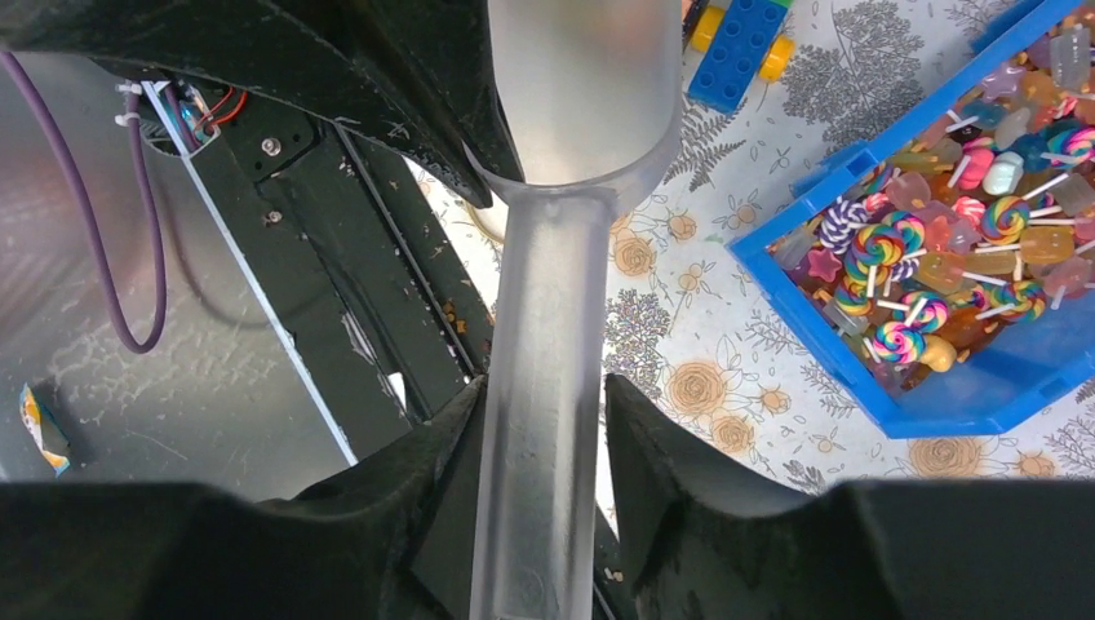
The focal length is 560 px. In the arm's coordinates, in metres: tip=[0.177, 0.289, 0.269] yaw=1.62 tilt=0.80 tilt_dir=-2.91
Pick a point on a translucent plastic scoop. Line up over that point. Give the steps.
Translucent plastic scoop: at (586, 52)
Going straight down, the gripper lands at: (549, 385)
Offset right in the image ~ 0.012 m
Offset up in the image ~ 0.081 m
Image right, in the arm's axes = (cos(yaw), sin(yaw)) = (cos(1.62), sin(1.62)) = (-0.049, 0.999)
Image up, in the arm's axes = (-sin(yaw), cos(yaw)) = (-0.999, -0.049)
Move = offset right * image right + offset up * image up = 0.012 * (-0.049, 0.999) + 0.081 * (-0.999, -0.049) = (-0.082, 0.008) m
Goal = tip + move = (0.177, 0.289) + (-0.082, 0.008) = (0.095, 0.297) m
Length of the move = sqrt((-0.082)**2 + 0.008**2) = 0.082 m
Already lined up (within 0.02 m)? 0.082 >= 0.02, so no
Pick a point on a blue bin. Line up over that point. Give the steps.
Blue bin: at (975, 399)
Going straight down, the gripper lands at: (549, 385)
Offset right in the image ~ 0.192 m
Offset up in the image ~ -0.041 m
Image right, in the arm's axes = (cos(yaw), sin(yaw)) = (cos(1.62), sin(1.62)) = (-0.049, 0.999)
Image up, in the arm's axes = (-sin(yaw), cos(yaw)) = (-0.999, -0.049)
Move = offset right * image right + offset up * image up = 0.192 * (-0.049, 0.999) + (-0.041) * (-0.999, -0.049) = (0.032, 0.194) m
Goal = tip + move = (0.177, 0.289) + (0.032, 0.194) = (0.209, 0.483) m
Length of the move = sqrt(0.032**2 + 0.194**2) = 0.197 m
Already lined up (within 0.02 m)? 0.197 >= 0.02, so no
